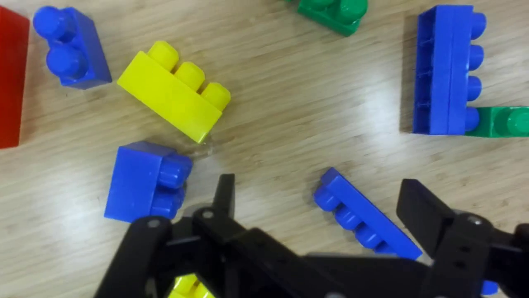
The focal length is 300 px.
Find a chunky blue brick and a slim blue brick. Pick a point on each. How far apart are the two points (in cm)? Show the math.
Chunky blue brick: pixel (138, 181), depth: about 25.8 cm
Slim blue brick: pixel (368, 215), depth: about 29.9 cm
Offset across the image: about 21.2 cm
Depth offset = 29.9 - 25.8 = 4.1 cm
Distance = sqrt(offset across the image^2 + depth offset^2) = sqrt(21.2^2 + 4.1^2) = 21.6 cm
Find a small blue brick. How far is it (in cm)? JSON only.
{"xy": [78, 49], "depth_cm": 26.7}
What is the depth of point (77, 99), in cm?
30.8
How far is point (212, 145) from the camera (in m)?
0.32
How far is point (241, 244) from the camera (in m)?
0.09
